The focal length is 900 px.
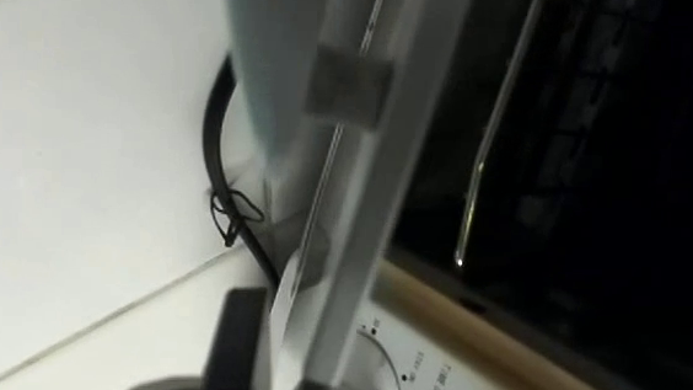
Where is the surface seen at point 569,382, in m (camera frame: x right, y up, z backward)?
(0.059, -0.050, -0.240)

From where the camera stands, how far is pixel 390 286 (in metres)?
0.276

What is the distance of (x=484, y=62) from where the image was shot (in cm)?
32.3

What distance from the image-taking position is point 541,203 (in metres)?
0.353

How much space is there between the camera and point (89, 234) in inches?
10.54

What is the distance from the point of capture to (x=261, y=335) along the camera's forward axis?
14.0cm

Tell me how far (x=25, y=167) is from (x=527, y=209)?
7.52 inches

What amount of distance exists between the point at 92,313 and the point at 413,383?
102mm

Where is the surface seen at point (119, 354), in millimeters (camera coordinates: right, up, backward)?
(-75, -53, -298)

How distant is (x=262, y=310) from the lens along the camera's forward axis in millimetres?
143

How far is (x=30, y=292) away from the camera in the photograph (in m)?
0.262

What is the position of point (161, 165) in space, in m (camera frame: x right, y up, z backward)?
(-0.057, 0.009, -0.275)

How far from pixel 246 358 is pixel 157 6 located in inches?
5.75

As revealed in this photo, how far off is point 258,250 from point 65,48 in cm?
10.6

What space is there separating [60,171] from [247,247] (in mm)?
84

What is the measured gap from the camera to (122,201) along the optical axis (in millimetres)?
270

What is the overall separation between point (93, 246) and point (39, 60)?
0.063 meters

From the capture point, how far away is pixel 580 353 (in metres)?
0.250
